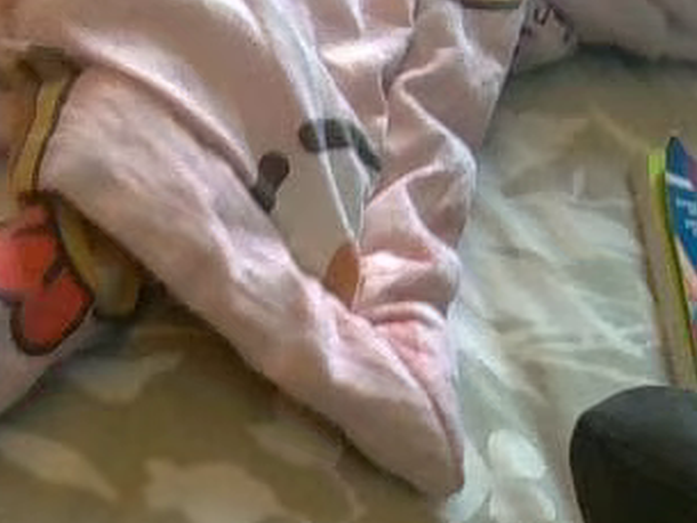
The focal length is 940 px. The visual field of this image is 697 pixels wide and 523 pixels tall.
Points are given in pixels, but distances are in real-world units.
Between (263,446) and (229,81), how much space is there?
0.11 meters

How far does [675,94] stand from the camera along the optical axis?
1.587ft

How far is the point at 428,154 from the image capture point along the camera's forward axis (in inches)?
13.86

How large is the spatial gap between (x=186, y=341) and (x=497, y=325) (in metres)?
0.12

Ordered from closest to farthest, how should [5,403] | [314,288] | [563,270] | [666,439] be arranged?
[666,439] → [5,403] → [314,288] → [563,270]

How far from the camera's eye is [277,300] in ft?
0.91

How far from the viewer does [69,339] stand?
265mm

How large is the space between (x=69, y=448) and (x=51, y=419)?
0.01m

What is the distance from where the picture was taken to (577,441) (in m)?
0.11

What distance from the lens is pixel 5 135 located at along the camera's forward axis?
0.898 feet

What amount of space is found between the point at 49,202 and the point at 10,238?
18 mm

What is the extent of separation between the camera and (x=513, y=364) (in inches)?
13.65

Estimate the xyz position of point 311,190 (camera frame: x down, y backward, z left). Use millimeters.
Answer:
(-22, -304, 12)

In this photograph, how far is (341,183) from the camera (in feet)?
1.04

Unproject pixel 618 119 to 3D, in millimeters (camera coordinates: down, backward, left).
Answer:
(-63, -457, -121)

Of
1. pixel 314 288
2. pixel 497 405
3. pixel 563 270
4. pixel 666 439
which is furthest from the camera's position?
pixel 563 270

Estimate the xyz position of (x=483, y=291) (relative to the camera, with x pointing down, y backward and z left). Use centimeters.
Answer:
(1.3, -36.7, -5.0)

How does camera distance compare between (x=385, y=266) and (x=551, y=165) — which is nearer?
(x=385, y=266)

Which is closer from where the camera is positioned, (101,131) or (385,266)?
(101,131)

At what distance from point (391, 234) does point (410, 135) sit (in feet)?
0.14

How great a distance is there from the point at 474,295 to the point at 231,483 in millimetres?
132

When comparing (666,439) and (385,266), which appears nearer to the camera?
(666,439)

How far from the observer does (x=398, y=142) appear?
13.78 inches
